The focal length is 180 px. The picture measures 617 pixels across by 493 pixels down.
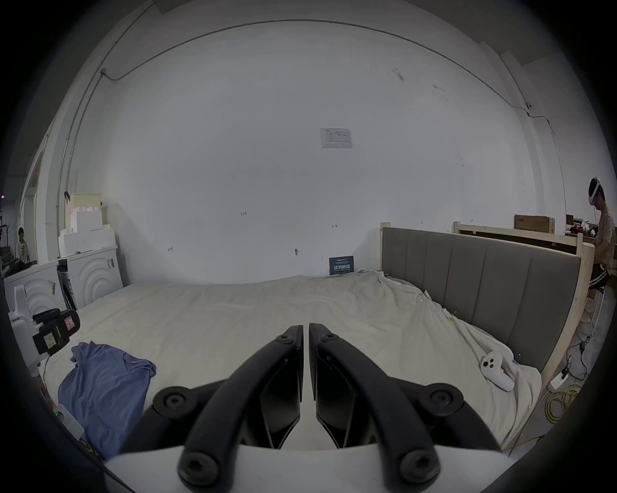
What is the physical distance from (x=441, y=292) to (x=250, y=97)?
1682mm

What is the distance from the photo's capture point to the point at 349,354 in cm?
6.9

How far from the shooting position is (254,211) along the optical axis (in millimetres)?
1161

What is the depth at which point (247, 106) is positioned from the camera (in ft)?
3.405

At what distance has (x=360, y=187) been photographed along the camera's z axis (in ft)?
3.947

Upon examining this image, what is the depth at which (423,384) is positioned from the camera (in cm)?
28.9

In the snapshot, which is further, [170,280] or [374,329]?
[170,280]

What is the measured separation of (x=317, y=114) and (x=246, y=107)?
0.527m

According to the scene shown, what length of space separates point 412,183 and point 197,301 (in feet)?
5.437

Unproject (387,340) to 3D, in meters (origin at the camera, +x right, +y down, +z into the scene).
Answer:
(0.239, 0.282, 0.473)

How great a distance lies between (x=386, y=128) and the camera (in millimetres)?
1152

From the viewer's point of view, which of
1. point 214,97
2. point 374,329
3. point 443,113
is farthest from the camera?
point 443,113

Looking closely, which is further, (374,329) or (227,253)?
(227,253)

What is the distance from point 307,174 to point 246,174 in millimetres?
409

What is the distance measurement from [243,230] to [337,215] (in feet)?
2.123

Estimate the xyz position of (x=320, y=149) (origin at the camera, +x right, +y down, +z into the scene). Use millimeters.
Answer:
(83, -673, 1143)

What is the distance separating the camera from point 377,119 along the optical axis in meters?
1.137

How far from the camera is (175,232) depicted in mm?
1121

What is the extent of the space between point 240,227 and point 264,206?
21.7 centimetres

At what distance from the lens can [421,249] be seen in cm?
72.7

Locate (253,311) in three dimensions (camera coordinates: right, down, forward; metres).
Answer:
(-0.239, 0.281, 0.737)

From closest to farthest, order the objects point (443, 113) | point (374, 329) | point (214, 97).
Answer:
point (374, 329) < point (214, 97) < point (443, 113)
